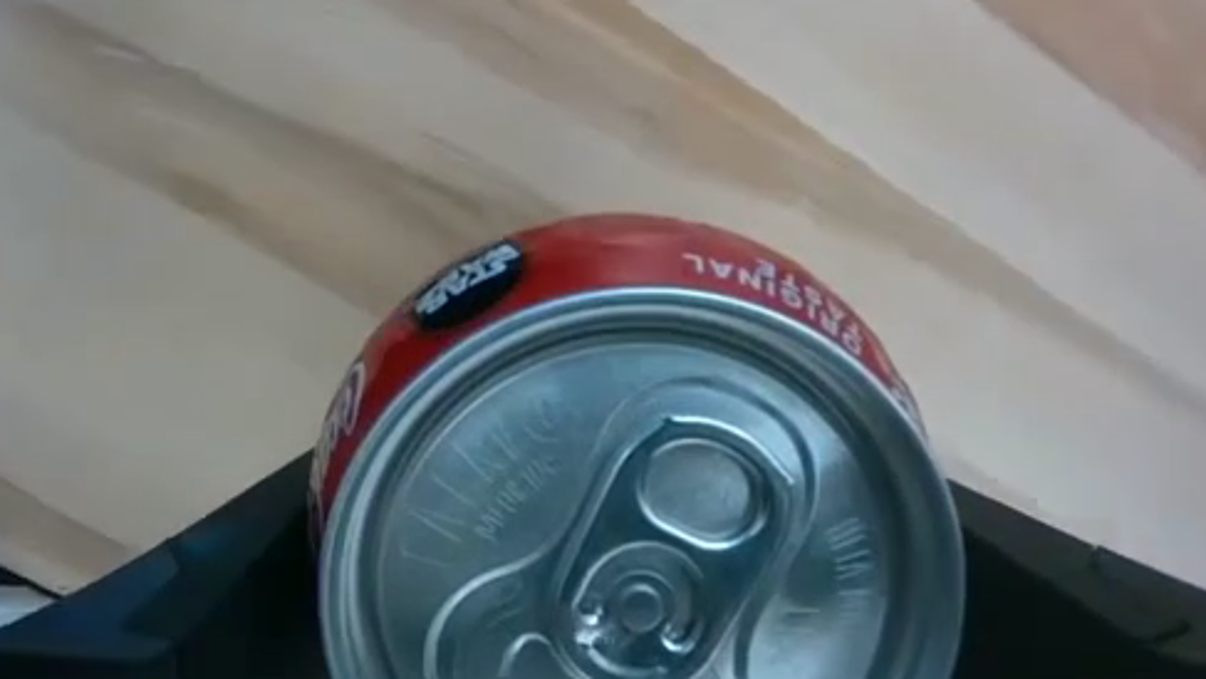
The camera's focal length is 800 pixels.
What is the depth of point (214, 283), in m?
0.20
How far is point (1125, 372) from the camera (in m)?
0.21
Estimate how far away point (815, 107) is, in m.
0.19
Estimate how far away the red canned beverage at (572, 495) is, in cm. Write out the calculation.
True size ~ 5.6 cm
Endpoints: (313, 495), (947, 495)
Size in pixels = 947 - 313 = 634 px
Depth = focal length * true size / size in pixels = 800 * 5.6 / 634 = 7.1 cm
